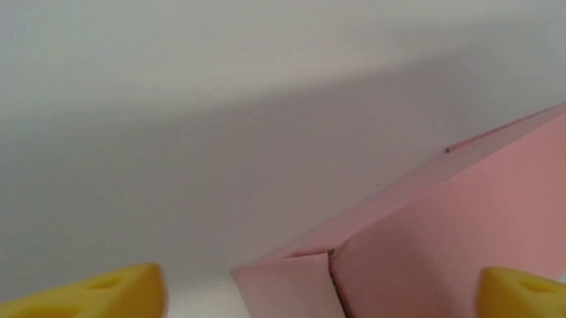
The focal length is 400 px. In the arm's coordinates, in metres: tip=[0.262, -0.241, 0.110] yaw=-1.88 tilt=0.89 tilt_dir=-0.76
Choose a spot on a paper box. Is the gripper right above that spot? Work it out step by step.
Paper box: at (363, 300)
Going straight down, the gripper lands at: (318, 285)
Gap right in the image ≈ 0.008 m
Gap up in the image ≈ -0.004 m
Image right, in the arm's axes = (cos(yaw), sin(yaw)) = (cos(-1.88), sin(-1.88)) = (-0.304, -0.953)
Image up, in the arm's axes = (-sin(yaw), cos(yaw)) = (0.953, -0.304)
Move = gap right * image right + gap up * image up = 0.008 * (-0.304, -0.953) + (-0.004) * (0.953, -0.304) = (-0.006, -0.006) m
New position = tip + move = (0.262, -0.241) + (-0.006, -0.006) = (0.256, -0.247) m
Distance to move = sqrt((-0.006)^2 + (-0.006)^2) = 0.008 m
Lined up (within 0.02 m)? 0.008 < 0.02, so yes
